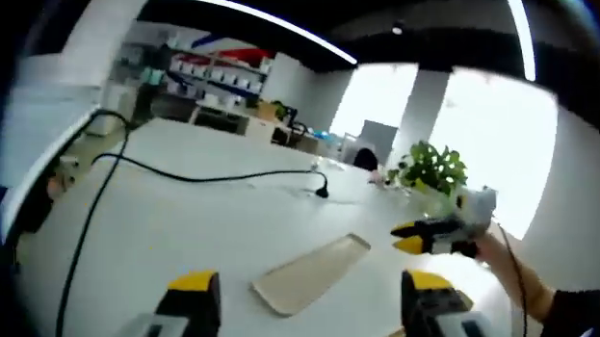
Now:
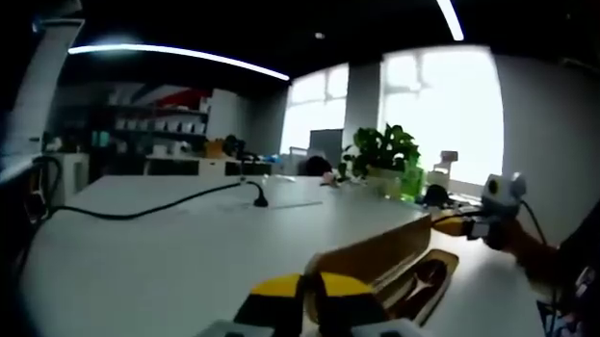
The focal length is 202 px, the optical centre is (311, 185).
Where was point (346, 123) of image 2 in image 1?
[402, 123]
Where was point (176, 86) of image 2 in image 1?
[240, 41]
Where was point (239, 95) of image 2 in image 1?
[302, 64]
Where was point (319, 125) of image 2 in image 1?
[375, 117]
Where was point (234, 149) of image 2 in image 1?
[286, 116]
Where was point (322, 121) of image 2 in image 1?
[378, 114]
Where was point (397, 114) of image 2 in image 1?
[452, 130]
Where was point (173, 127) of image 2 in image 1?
[230, 80]
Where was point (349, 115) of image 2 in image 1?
[407, 116]
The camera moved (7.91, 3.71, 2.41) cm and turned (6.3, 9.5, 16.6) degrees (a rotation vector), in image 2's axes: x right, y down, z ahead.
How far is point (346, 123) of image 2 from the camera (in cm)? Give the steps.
Match in image 1: (402, 123)
Lens distortion: too large to triangulate
Estimated depth ≈ 308.3 cm
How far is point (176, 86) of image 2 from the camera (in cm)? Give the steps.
Match in image 1: (240, 41)
Lens distortion: too large to triangulate
Estimated depth ≈ 367.6 cm
